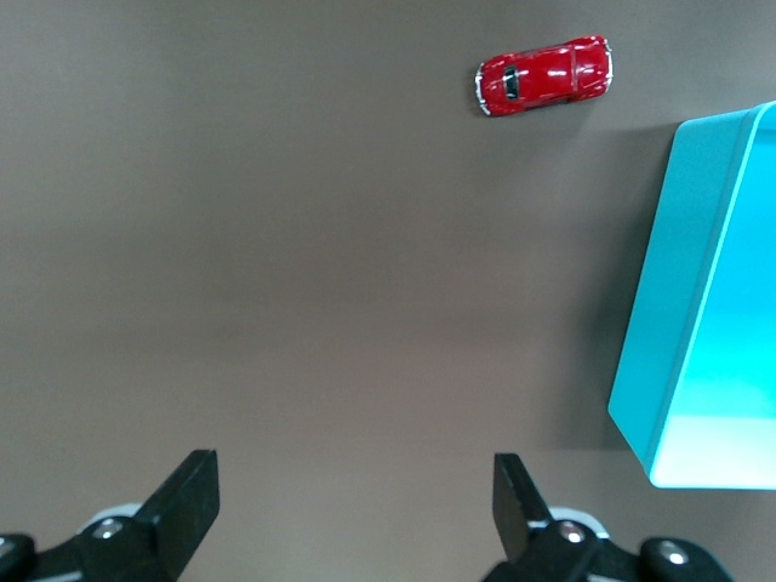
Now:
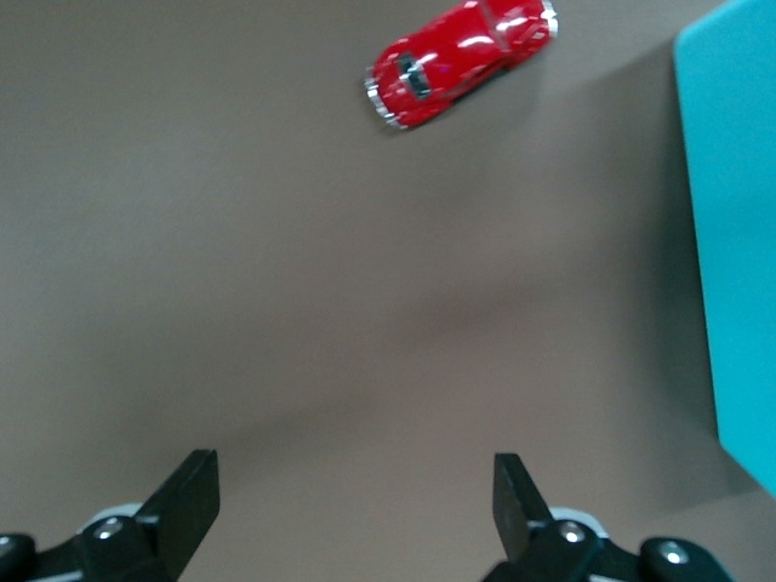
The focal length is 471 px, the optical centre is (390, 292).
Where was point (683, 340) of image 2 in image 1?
[609, 330]
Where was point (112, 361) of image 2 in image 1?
[210, 201]
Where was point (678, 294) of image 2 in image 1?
[618, 297]
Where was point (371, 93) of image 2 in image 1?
[476, 82]
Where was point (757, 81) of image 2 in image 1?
[712, 171]
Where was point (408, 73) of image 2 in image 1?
[505, 78]
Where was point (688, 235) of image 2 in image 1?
[638, 259]
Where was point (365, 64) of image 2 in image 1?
[479, 60]
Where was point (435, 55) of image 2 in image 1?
[529, 73]
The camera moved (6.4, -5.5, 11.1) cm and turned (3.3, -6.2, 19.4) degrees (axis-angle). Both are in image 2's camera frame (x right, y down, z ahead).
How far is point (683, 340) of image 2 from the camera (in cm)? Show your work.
Match in image 1: (609, 330)
Lens distortion: small
Without the rotation = (609, 330) rotated by (-3.3, 6.2, -19.4) degrees = (679, 271)
Disparity in y = 271 - 340 = -69 px
Pixels from centre = 271 - 292 = -21 px
Depth = (focal length * move down - pixels from centre * move ahead) / disparity = (471 * (-5.5) - (-21) * 11.1) / (-69) = (-2590.5 - (-233.1)) / (-69) = -2357.4 / (-69) = 34.2 cm
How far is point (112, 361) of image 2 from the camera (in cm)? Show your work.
Match in image 1: (210, 201)
Lens distortion: small
Without the rotation = (210, 201) rotated by (-3.3, 6.2, -19.4) degrees = (252, 285)
Disparity in x = 252 - 112 = 140 px
Pixels from centre = 252 - 390 = -138 px
Depth = (focal length * move right - pixels from centre * move ahead) / disparity = (471 * 6.4 - (-138) * 11.1) / 140 = (3014.4 - (-1531.8)) / 140 = 4546.2 / 140 = 32.5 cm
